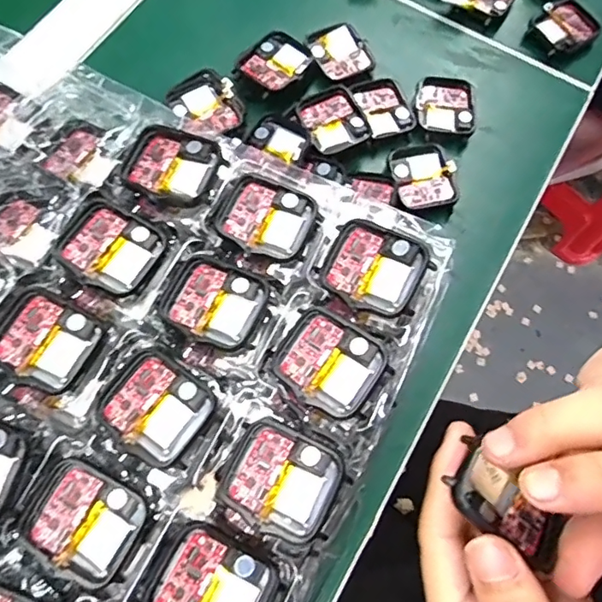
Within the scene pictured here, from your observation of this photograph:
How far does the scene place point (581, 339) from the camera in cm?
105.9

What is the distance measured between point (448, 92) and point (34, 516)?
32.2 centimetres

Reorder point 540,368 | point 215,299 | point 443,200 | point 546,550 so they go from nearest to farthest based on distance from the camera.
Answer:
1. point 546,550
2. point 215,299
3. point 443,200
4. point 540,368

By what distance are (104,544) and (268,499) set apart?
65 millimetres

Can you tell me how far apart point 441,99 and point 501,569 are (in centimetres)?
26.8

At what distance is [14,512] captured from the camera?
0.640 ft

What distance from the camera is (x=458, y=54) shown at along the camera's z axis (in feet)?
1.140

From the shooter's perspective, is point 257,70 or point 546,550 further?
point 257,70

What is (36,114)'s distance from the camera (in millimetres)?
269

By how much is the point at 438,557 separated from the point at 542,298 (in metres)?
1.010

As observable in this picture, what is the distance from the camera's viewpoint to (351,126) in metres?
0.303

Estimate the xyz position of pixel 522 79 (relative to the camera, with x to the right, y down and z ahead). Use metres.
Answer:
(0.151, -0.152, 0.346)

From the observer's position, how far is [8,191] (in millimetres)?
249

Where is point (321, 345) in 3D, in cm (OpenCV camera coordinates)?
(0.9, 1.9, 21.8)

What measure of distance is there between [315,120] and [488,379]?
83.9cm

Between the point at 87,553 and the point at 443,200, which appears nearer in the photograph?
the point at 87,553

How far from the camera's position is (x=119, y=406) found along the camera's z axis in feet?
0.678

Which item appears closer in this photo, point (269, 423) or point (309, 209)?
point (269, 423)

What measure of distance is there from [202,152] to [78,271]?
8.0 cm

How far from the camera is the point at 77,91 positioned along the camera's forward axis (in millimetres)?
267

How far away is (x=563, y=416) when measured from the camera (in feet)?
0.555

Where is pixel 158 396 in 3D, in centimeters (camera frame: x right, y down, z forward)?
(-5.9, 3.9, 20.8)

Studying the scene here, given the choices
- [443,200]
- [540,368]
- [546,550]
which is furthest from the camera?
[540,368]
